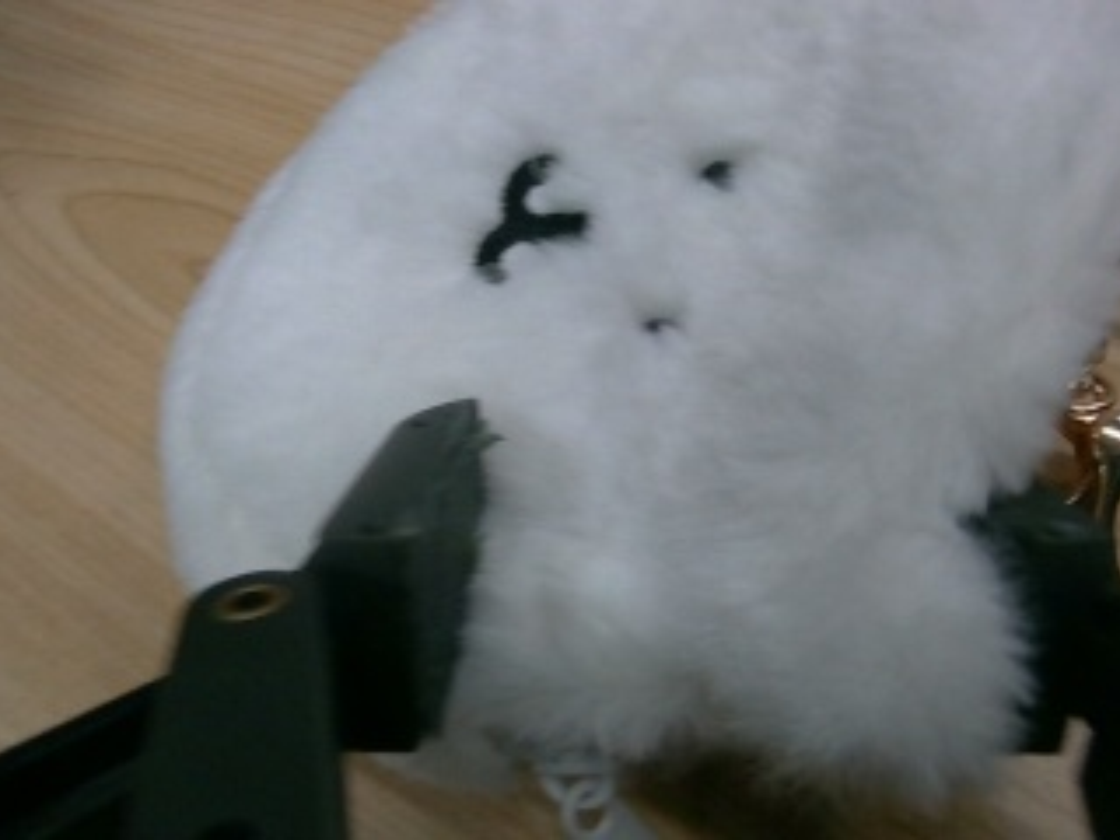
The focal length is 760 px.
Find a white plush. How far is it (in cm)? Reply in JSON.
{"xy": [810, 596], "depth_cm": 7.9}
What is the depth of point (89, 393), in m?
0.138
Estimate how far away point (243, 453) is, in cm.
10.2
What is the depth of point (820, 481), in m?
0.085
